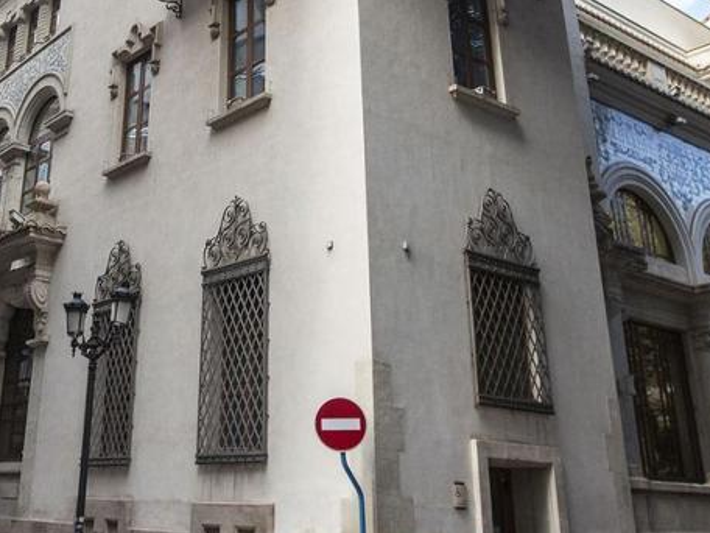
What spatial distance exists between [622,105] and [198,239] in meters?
10.8

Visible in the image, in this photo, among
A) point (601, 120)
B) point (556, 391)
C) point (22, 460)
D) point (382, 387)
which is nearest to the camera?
point (382, 387)

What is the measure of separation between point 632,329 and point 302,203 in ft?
29.7

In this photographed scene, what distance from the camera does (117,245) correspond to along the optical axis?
14.7 m

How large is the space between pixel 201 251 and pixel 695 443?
37.2 ft

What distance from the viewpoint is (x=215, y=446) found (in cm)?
1172

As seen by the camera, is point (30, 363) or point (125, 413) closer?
point (125, 413)

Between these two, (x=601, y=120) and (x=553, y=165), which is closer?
(x=553, y=165)

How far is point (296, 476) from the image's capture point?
34.8 ft

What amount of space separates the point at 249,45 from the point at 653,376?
10.7 m

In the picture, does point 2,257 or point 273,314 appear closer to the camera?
point 273,314

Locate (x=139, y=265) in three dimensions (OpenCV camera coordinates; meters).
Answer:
(-3.81, -0.03, 14.14)

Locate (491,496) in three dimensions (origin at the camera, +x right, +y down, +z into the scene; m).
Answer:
(1.73, 2.99, 11.22)

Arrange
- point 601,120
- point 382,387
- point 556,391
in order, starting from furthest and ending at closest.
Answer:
point 601,120 → point 556,391 → point 382,387

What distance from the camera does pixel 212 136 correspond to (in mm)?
13485

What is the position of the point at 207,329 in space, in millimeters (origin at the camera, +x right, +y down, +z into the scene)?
(-2277, 941, 12439)

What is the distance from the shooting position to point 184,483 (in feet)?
39.5

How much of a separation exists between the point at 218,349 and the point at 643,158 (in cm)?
1162

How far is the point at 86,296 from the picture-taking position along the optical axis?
15374 millimetres

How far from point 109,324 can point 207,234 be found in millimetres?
2428

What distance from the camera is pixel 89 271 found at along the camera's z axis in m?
15.3

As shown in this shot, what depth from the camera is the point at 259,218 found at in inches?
482

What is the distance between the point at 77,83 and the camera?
1741cm
